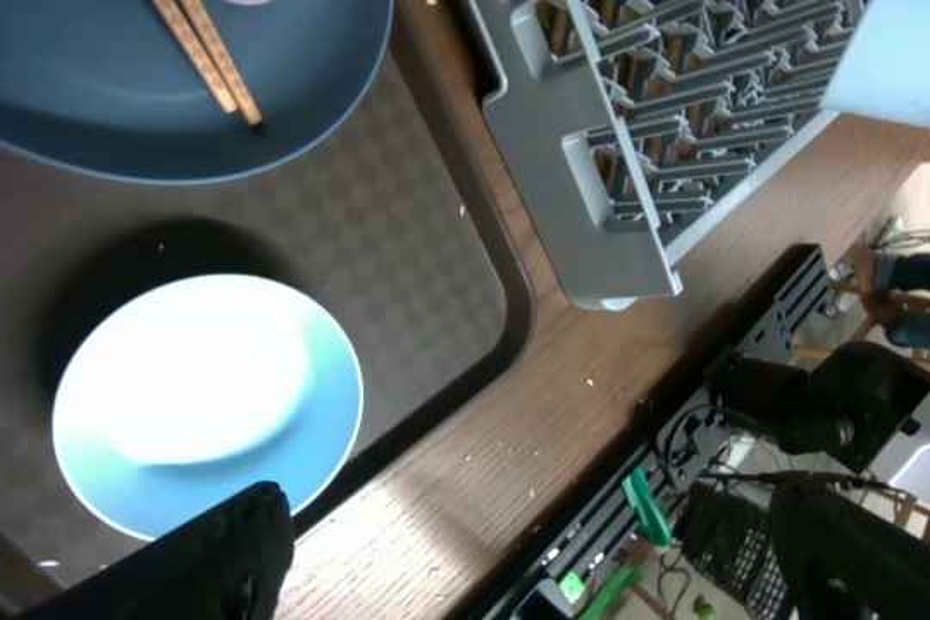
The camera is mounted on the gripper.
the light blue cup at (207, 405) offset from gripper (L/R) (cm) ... left 15.9
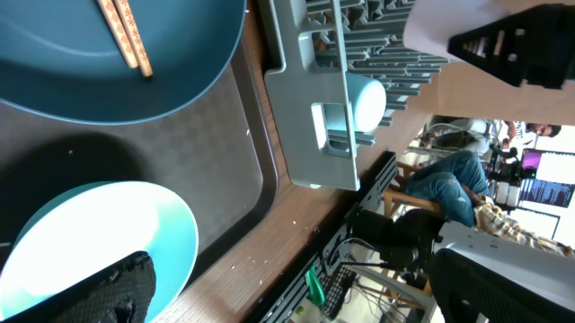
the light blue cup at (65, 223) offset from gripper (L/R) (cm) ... left 15.8
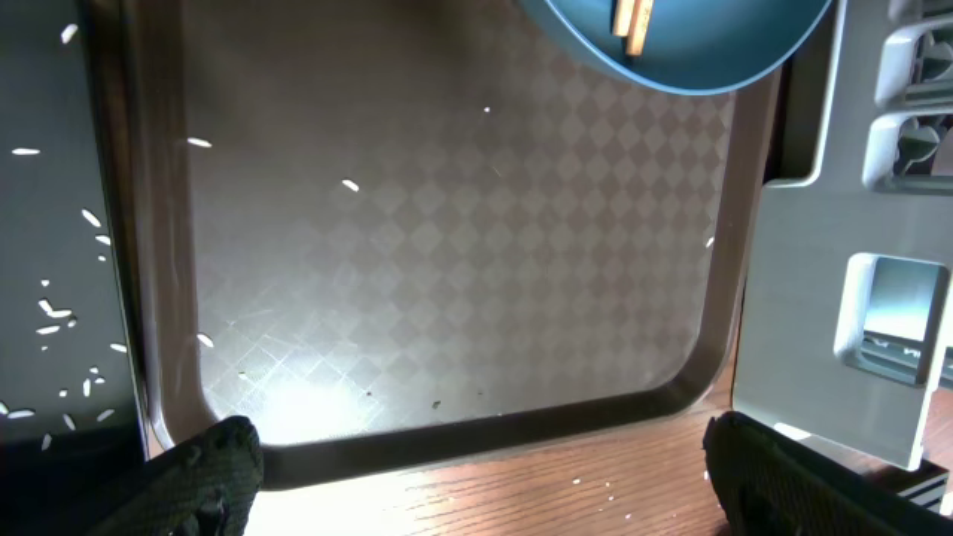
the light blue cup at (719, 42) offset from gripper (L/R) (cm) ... right 11.6
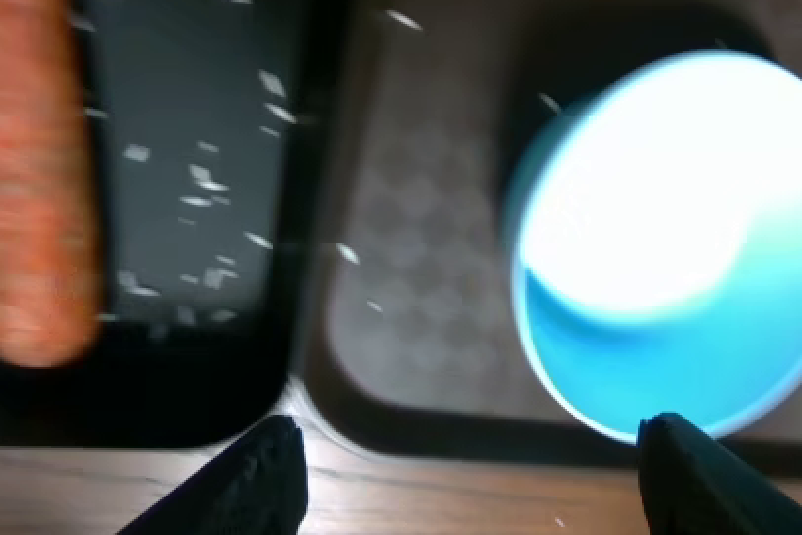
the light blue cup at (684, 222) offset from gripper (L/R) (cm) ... right 8.1
